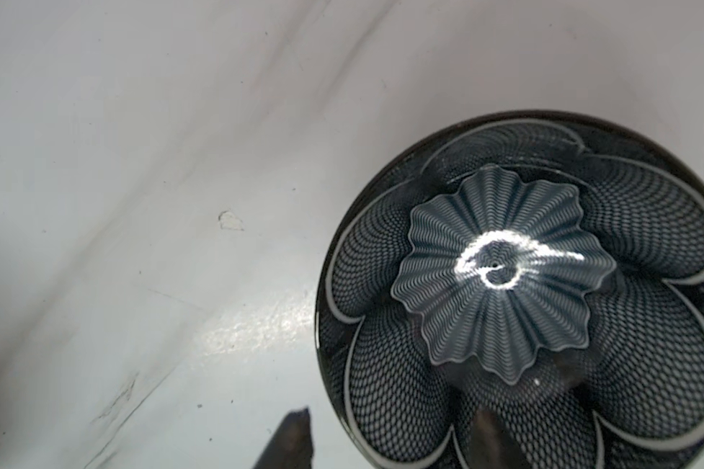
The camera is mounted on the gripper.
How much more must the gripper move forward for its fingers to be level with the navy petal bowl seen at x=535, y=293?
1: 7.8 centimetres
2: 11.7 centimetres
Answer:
1
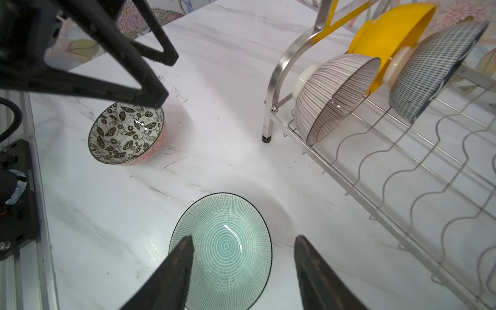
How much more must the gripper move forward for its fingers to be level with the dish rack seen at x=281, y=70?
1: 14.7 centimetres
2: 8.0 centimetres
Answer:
1
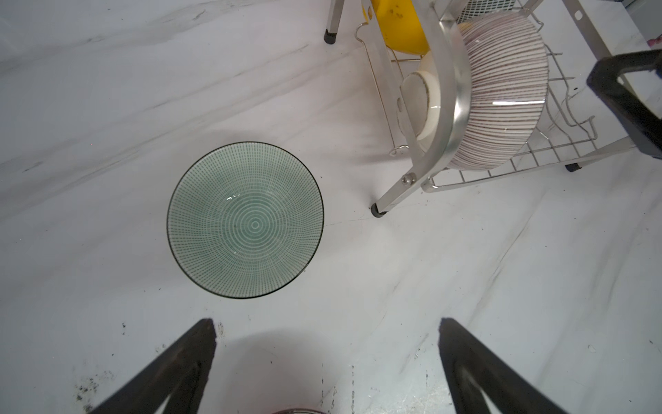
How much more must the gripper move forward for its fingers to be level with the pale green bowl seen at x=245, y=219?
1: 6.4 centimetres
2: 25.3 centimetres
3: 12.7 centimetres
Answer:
3
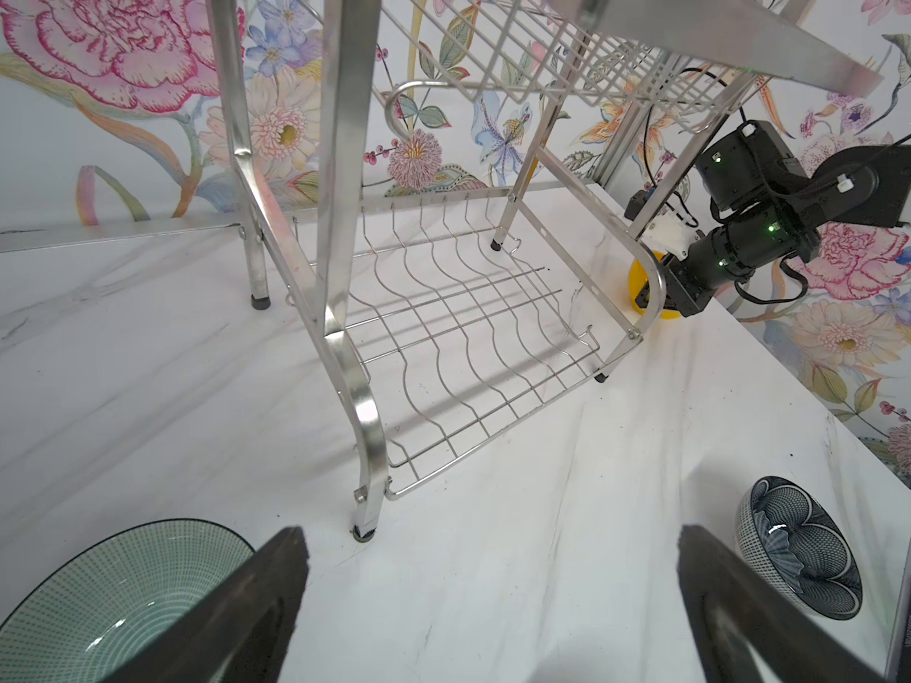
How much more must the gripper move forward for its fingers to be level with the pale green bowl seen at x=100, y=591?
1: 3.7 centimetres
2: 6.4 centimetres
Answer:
2
